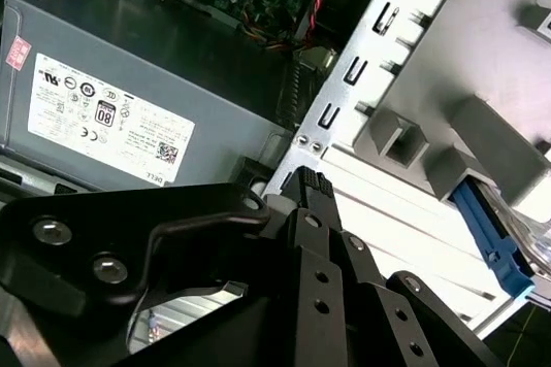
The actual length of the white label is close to 77 millimetres.
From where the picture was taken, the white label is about 201 millimetres away.
